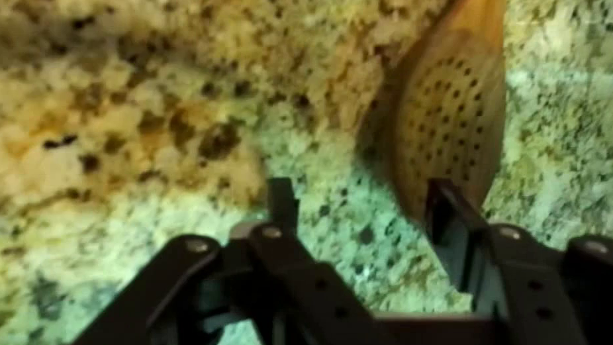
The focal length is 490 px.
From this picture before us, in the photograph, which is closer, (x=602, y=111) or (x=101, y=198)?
(x=101, y=198)

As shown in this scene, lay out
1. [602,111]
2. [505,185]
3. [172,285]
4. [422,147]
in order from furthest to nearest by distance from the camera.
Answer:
[602,111]
[505,185]
[422,147]
[172,285]

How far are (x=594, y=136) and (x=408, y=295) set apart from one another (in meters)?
0.15

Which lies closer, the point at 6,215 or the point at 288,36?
the point at 6,215

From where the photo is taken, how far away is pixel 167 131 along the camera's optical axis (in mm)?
151

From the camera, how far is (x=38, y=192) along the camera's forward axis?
0.440 feet

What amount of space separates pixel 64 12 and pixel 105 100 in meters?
0.03

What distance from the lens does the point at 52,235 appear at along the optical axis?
13.9 cm

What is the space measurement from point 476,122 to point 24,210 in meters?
0.17

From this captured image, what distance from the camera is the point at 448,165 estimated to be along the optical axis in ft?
0.67

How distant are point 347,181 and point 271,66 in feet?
0.19

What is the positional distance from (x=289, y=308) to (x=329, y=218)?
107 millimetres

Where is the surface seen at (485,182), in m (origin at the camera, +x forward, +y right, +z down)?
(0.225, 0.080, 0.004)

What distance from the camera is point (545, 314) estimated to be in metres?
0.10

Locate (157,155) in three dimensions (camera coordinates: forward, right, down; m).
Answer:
(0.151, -0.047, -0.005)

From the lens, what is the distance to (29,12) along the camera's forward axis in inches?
4.87

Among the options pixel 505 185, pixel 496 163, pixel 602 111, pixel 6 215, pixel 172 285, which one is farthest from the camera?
pixel 602 111

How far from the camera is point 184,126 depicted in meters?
0.15

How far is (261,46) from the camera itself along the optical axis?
0.534 feet

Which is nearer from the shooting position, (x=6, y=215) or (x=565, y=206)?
(x=6, y=215)

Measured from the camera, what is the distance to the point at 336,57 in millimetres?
181

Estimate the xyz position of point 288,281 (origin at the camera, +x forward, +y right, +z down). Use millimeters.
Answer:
(93, -4, 21)

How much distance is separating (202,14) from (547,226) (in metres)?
0.23
